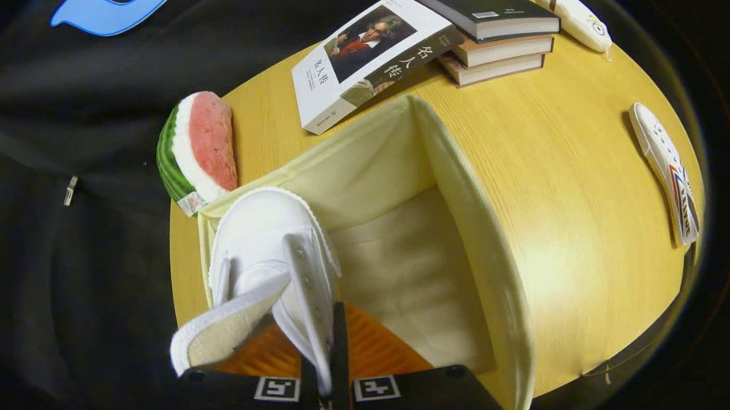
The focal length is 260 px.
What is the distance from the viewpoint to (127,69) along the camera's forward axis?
368mm

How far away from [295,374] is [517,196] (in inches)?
11.77

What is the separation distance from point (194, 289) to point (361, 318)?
0.486m

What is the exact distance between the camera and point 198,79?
1.724 feet

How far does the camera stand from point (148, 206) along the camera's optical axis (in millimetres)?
707

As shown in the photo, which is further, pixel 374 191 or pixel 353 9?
pixel 353 9

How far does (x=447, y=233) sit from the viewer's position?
11.27 inches

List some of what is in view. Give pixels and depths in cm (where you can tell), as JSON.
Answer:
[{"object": "wooden table", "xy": [578, 171]}, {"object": "white shoe", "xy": [268, 252]}, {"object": "watermelon-slice toy", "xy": [197, 150], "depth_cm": 34.8}, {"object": "long white remote control", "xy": [670, 175]}, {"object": "open-faced white book", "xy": [361, 60], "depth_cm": 30.7}, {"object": "storage box", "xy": [489, 260]}]

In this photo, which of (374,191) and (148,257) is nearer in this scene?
(374,191)

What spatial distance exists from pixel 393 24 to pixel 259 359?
0.418m

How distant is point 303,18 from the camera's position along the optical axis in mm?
484

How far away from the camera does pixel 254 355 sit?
0.262 feet

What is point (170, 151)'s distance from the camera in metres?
0.332

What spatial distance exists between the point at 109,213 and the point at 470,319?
0.995 metres

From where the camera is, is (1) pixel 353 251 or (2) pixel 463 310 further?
(1) pixel 353 251

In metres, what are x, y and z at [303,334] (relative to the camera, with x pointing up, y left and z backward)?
(-0.061, 0.023, -0.094)

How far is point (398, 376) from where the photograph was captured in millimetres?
67

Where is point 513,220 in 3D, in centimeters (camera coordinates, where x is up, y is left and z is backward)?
(-1.9, -17.3, -27.0)
